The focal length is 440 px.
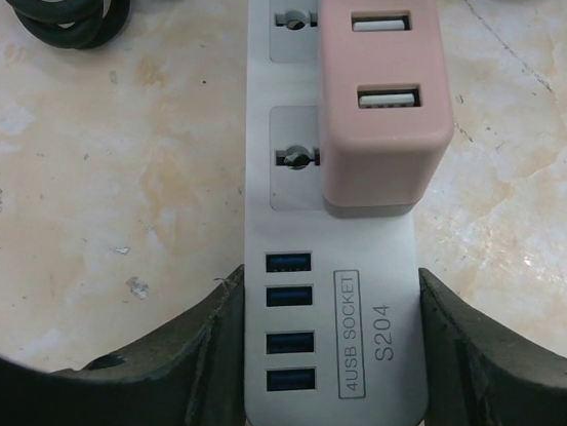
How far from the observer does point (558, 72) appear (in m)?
0.166

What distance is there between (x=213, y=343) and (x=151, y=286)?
74 millimetres

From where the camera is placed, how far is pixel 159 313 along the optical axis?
15.7 centimetres

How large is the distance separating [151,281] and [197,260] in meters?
0.017

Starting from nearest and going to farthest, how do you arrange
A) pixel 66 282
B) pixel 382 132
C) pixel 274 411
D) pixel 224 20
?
1. pixel 382 132
2. pixel 274 411
3. pixel 66 282
4. pixel 224 20

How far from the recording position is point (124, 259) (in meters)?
0.164

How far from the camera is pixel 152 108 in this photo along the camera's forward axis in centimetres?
18.0

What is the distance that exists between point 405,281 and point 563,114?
0.340 ft

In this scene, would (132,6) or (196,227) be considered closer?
(196,227)

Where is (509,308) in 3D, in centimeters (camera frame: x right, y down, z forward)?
(7.8, 3.3, 14.3)

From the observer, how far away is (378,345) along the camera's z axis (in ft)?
0.378

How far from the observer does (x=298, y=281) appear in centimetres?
12.1

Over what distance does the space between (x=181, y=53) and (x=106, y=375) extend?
0.487 feet

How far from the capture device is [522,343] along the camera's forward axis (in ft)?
0.267

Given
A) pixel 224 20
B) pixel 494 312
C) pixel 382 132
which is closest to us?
pixel 382 132

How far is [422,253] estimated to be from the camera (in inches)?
5.99

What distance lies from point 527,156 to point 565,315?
5.9cm

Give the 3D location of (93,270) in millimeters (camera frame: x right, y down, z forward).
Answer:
(-66, 20, 164)

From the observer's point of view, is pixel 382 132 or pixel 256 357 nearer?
pixel 382 132

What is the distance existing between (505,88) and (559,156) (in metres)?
0.034

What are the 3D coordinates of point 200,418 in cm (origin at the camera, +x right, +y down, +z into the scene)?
(-1.5, 3.9, 8.5)

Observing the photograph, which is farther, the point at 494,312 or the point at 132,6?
the point at 132,6

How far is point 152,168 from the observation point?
0.173 metres
